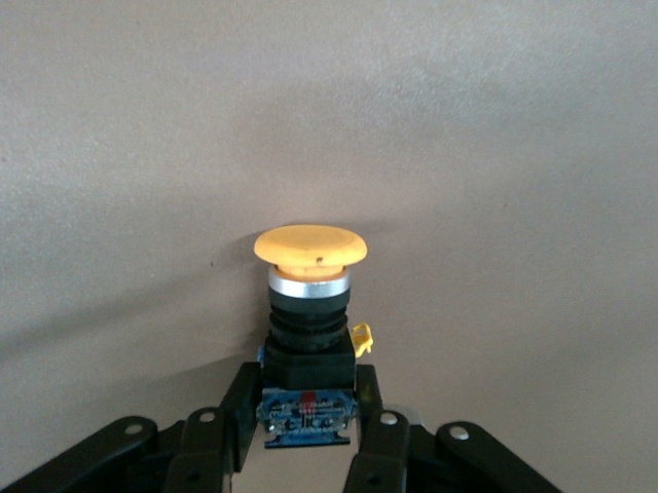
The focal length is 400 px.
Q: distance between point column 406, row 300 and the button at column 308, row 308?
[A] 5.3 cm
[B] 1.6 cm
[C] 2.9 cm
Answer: [A] 5.3 cm
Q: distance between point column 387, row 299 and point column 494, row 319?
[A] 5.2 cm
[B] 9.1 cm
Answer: [A] 5.2 cm
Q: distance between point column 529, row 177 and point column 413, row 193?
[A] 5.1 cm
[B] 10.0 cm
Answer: [A] 5.1 cm
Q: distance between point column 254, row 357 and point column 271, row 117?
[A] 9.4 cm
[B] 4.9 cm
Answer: [A] 9.4 cm
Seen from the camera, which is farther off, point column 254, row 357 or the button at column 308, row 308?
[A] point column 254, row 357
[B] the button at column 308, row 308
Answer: [A] point column 254, row 357
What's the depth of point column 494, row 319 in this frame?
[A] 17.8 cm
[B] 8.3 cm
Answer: [A] 17.8 cm
